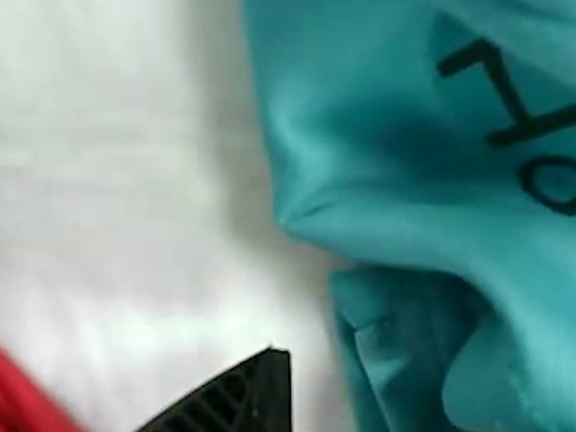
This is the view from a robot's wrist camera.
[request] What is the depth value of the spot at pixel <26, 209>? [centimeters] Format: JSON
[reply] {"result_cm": 13.3}
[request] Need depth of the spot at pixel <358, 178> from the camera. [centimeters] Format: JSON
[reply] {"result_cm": 11.5}
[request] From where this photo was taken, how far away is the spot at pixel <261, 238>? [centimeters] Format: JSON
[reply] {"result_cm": 13.4}
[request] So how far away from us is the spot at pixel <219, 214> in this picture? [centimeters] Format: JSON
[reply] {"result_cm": 13.2}
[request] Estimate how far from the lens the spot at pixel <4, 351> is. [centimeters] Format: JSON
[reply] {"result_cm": 14.3}
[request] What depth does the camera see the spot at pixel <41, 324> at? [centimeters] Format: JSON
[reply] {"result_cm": 14.1}
